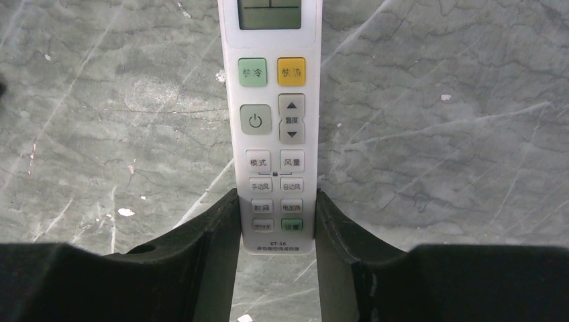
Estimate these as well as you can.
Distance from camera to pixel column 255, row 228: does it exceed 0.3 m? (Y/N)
N.

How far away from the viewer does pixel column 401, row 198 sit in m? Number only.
0.152

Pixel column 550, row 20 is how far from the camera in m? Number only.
0.115

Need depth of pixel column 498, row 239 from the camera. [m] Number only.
0.163

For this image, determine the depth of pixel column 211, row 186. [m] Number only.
0.151

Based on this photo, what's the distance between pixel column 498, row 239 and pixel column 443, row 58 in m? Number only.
0.111

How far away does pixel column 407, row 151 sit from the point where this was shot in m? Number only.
0.141

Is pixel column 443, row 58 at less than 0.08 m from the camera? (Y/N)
N.

